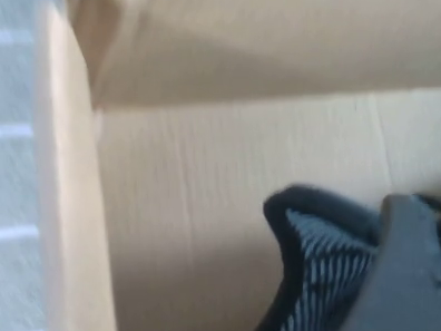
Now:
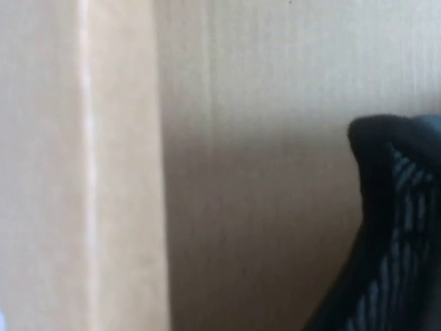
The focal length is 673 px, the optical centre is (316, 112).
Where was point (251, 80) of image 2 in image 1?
[218, 212]
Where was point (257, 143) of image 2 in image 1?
[227, 255]
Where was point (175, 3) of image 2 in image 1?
[161, 168]
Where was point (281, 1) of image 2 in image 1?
[234, 156]
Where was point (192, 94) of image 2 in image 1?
[177, 226]
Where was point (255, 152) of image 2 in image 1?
[226, 261]
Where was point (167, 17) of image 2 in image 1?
[156, 177]
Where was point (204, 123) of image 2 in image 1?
[187, 245]
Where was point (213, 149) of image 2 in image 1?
[195, 263]
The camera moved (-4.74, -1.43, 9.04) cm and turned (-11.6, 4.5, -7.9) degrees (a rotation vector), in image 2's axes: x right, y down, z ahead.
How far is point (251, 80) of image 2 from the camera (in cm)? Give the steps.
In image 1: (218, 212)
Lens distortion: small
Corrected for the turn = (218, 212) rotated by (11.6, -4.5, 7.9) degrees = (161, 58)
Shift in x = 161 − 251 = -90 px
Pixels from centre = 161 − 316 = -155 px
Depth = (focal length × move right − pixels from centre × move ahead) / shift = (673 × (-4.74) − (-155) × 9.04) / (-90) = (-3190.02 − (-1401.2)) / (-90) = -1788.82 / (-90) = 19.9 cm
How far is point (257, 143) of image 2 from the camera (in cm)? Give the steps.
In image 1: (227, 255)
Lens distortion: small
Corrected for the turn = (227, 255) rotated by (11.6, -4.5, 7.9) degrees = (165, 101)
Shift in x = 165 − 257 = -92 px
Pixels from centre = 165 − 316 = -151 px
Depth = (focal length × move right − pixels from centre × move ahead) / shift = (673 × (-4.74) − (-151) × 9.04) / (-92) = (-3190.02 − (-1365.04)) / (-92) = -1824.98 / (-92) = 19.8 cm
